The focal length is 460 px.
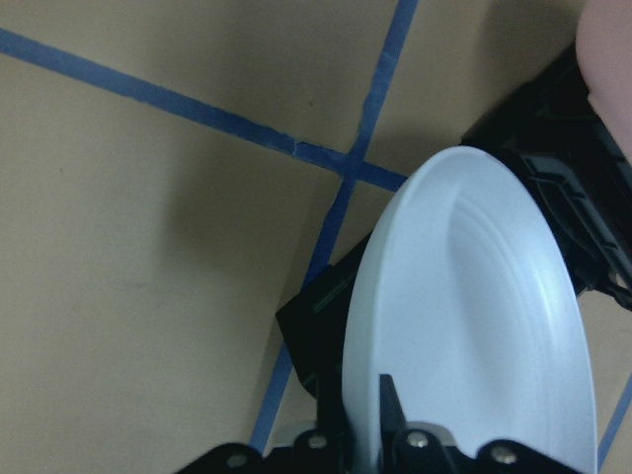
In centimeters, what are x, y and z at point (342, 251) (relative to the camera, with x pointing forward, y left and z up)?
(24.4, -1.3, -0.7)

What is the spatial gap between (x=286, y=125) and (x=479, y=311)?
13.2 cm

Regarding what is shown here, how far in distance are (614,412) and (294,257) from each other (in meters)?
0.255

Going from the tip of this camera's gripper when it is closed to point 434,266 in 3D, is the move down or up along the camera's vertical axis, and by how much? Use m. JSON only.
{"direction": "up", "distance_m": 0.045}

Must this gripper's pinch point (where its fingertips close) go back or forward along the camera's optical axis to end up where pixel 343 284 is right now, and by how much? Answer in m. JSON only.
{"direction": "forward", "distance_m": 0.068}

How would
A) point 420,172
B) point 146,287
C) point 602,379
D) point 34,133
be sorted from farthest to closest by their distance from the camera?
point 602,379 → point 146,287 → point 34,133 → point 420,172

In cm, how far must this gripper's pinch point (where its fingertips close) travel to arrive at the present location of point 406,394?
4.0

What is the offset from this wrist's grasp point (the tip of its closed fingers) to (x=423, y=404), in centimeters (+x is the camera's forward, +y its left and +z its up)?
(3.9, -3.3, -1.5)

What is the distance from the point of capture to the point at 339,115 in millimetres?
229

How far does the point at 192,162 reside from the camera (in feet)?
0.715

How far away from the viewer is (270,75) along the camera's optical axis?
0.715 ft

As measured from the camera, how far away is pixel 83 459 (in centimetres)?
23.6

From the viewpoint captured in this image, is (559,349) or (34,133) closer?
(34,133)

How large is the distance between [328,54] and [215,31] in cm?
5.4

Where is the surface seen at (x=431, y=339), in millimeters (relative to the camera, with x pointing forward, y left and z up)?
(208, -51, -46)

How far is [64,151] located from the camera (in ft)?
0.671

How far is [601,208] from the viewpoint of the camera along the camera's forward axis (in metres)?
0.188

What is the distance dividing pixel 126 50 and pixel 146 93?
1.9 centimetres

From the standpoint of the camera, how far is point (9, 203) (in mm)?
204

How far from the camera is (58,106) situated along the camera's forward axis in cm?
20.1

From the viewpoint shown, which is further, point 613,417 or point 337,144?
point 613,417

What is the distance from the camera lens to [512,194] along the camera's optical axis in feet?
0.707

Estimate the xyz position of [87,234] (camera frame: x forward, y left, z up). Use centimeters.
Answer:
(21.4, 10.8, 0.2)

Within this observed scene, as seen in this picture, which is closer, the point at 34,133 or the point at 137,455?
the point at 34,133

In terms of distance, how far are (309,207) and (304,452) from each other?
14.2 cm

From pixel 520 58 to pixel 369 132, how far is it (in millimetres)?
93

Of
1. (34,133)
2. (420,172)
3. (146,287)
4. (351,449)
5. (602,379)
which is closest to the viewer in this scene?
(351,449)
